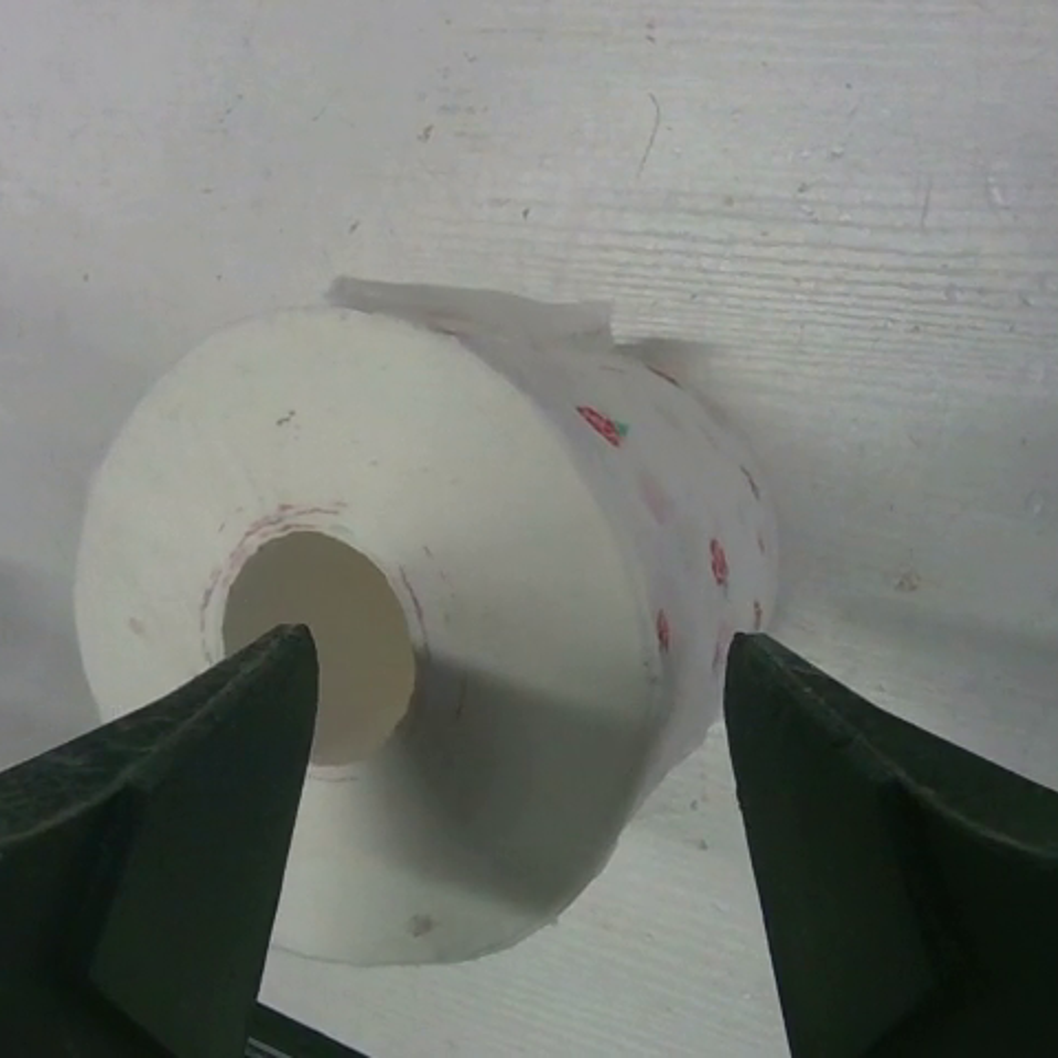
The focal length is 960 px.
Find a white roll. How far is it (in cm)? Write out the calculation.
Pixel: (404, 474)
Edges: (178, 364), (629, 814)
Apparent span = sqrt((629 - 178)^2 + (814 - 364)^2) = 637 px
Physical span: about 10.3 cm
Depth = focal length * physical span / apparent span = 960 * 10.3 / 637 = 15.5 cm
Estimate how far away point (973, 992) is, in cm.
6.7
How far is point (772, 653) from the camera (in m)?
0.13
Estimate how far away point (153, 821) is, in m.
0.09
